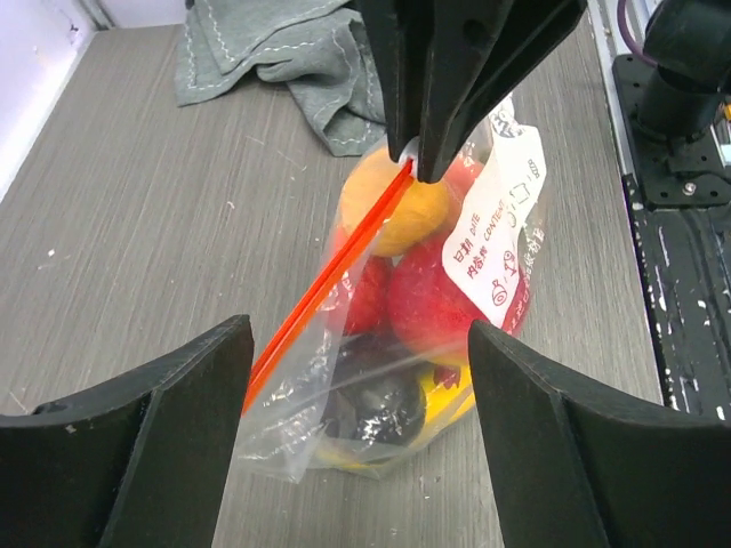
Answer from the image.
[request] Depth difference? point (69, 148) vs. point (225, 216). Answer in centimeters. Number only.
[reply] 9.3
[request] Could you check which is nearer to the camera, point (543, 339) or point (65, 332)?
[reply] point (543, 339)
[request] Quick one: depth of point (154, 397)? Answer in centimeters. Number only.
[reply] 8.2
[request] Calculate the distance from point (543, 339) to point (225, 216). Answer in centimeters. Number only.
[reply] 33.7
